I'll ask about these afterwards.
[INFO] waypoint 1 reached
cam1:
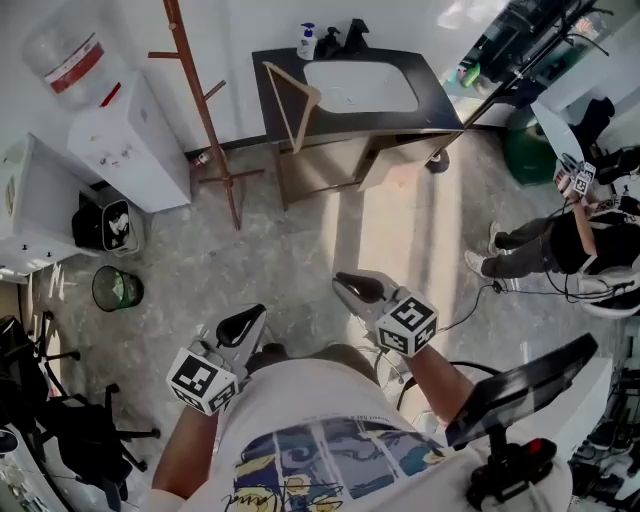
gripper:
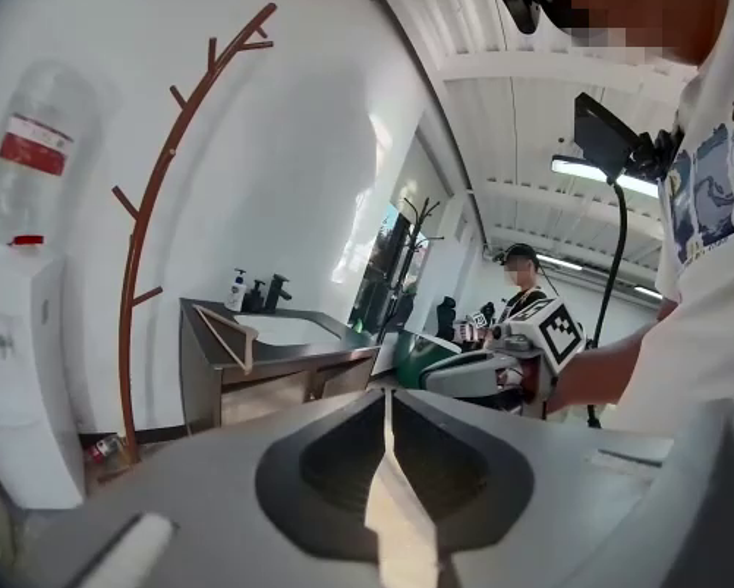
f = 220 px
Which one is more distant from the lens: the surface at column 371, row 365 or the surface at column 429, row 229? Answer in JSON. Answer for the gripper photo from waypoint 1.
{"answer": "surface at column 429, row 229"}
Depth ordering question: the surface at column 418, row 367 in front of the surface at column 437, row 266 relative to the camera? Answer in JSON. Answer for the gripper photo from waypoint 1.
{"answer": true}
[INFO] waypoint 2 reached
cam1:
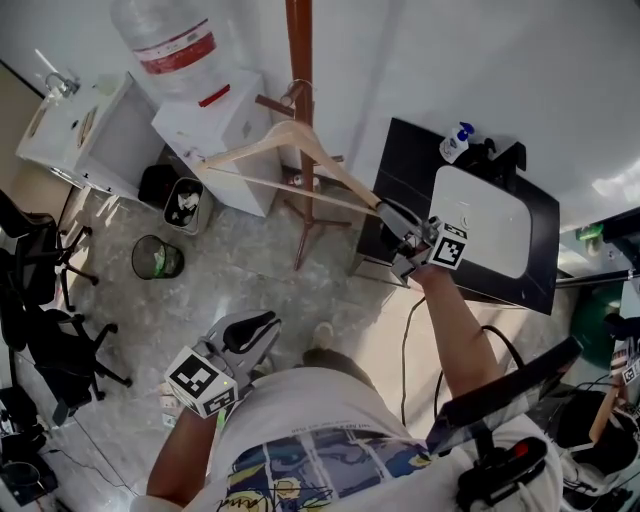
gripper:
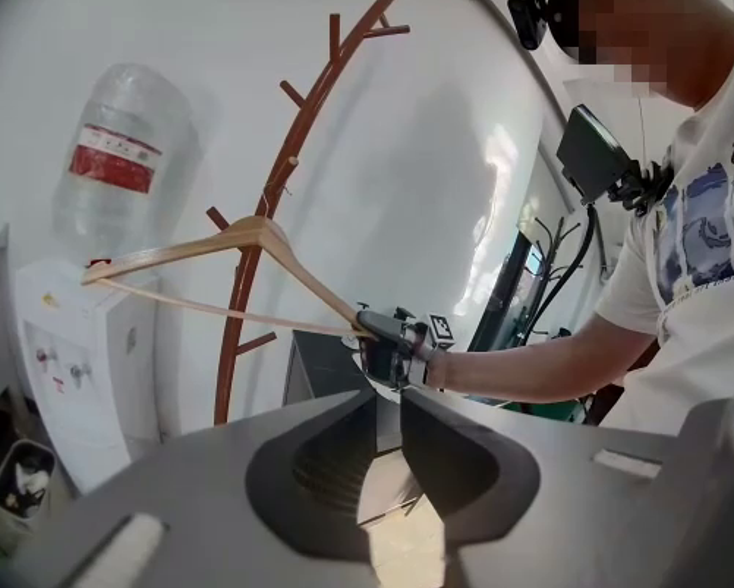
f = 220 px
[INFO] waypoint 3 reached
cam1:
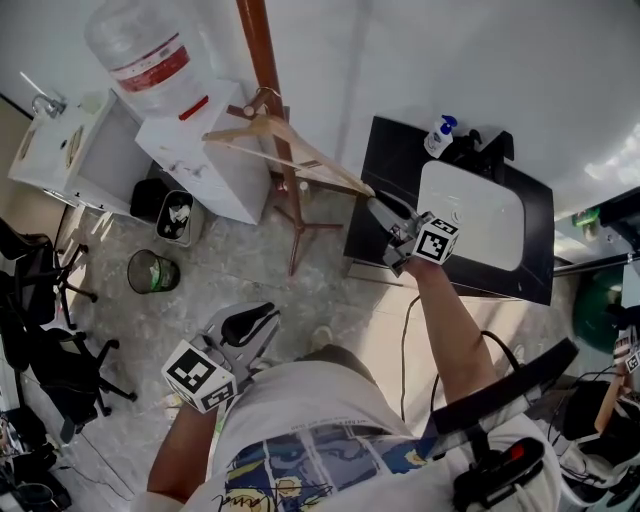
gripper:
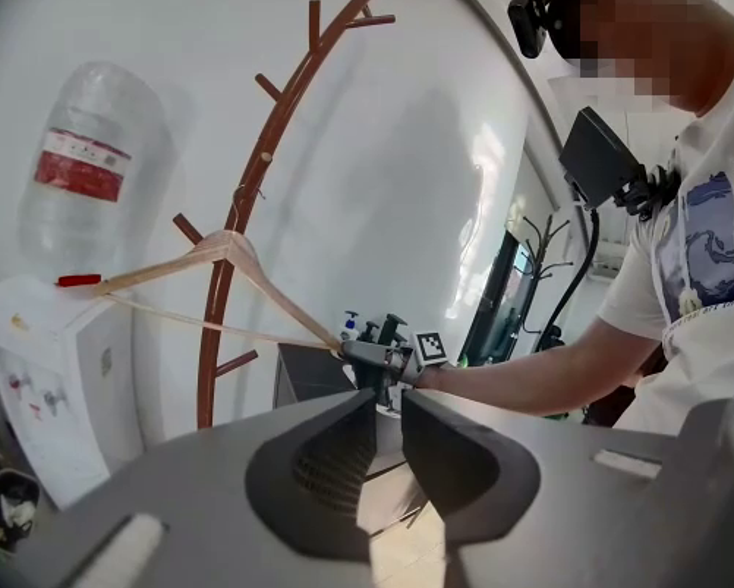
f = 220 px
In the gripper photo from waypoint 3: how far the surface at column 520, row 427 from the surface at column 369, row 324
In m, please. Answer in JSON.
{"answer_m": 0.8}
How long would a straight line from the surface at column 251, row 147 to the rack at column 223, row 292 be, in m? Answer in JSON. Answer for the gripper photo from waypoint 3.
{"answer_m": 0.4}
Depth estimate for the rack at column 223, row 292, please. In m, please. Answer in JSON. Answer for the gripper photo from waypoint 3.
{"answer_m": 0.3}
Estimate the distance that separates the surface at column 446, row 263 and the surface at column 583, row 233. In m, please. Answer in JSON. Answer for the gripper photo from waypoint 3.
{"answer_m": 3.5}
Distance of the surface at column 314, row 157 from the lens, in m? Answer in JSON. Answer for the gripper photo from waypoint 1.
{"answer_m": 1.0}
